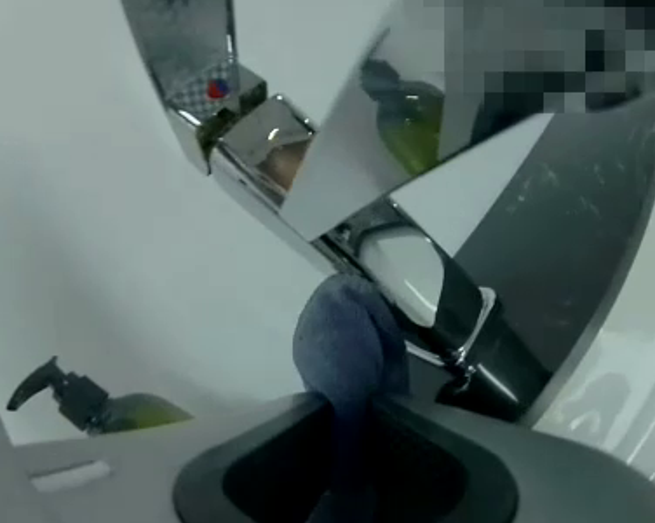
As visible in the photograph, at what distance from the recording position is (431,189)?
0.600ft

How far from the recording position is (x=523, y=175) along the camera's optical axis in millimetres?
172

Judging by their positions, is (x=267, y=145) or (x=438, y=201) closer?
(x=267, y=145)

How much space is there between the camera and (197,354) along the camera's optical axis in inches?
7.11

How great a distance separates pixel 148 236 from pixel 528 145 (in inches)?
12.28

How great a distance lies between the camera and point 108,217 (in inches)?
6.37

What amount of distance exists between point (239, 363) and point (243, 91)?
6.77 inches

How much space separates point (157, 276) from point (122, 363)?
8.1cm

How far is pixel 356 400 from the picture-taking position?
0.317 feet

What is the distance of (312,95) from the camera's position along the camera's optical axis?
0.556 feet

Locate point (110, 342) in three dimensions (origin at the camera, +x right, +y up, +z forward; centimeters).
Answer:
(-17.1, -6.2, 17.1)

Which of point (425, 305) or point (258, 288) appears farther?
point (258, 288)

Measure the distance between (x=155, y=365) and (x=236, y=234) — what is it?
0.120 meters

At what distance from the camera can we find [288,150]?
9.8 cm

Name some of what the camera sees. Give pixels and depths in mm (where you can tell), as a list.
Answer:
- cloth (347, 351): 103 mm
- spout (403, 260)
- flat lever handle (183, 2)
- faucet (227, 121): 96 mm

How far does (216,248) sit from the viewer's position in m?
0.174

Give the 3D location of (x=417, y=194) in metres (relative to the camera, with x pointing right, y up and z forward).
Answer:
(0.065, 0.050, 0.182)
